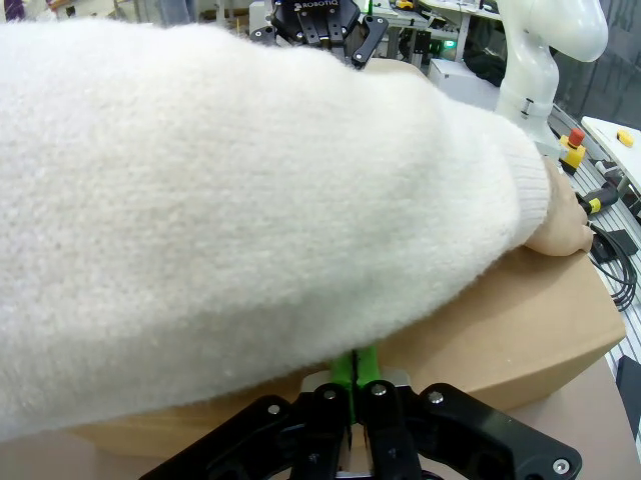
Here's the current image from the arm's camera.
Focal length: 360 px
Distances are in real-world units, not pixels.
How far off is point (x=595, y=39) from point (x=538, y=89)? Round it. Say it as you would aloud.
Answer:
seventeen centimetres
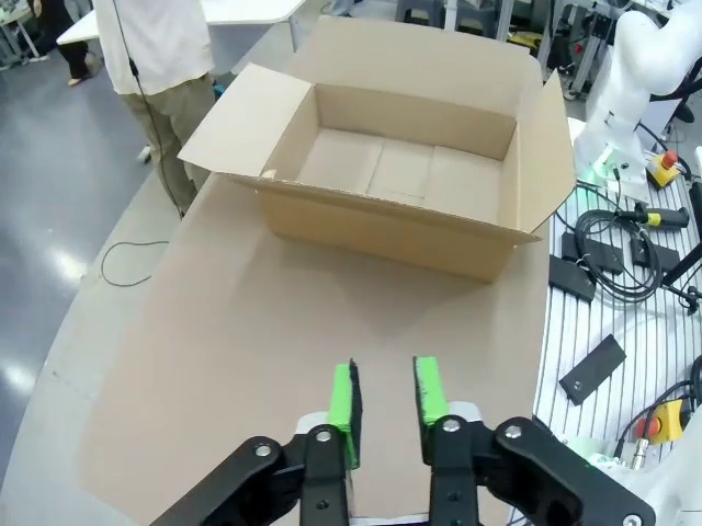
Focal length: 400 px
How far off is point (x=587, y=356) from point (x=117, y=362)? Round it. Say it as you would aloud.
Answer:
seventy-nine centimetres
